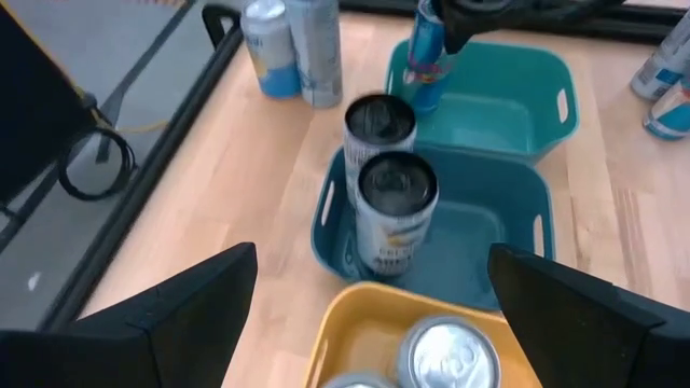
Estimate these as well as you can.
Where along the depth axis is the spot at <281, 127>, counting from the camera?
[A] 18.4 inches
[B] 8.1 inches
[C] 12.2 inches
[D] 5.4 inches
A
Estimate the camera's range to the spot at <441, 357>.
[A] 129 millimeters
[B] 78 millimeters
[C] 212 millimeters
C
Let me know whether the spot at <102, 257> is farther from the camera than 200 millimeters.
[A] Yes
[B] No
A
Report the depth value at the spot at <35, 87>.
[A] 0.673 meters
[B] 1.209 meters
B
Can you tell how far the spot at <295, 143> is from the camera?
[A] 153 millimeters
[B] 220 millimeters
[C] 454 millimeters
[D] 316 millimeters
C
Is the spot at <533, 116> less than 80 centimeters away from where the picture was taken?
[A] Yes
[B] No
A
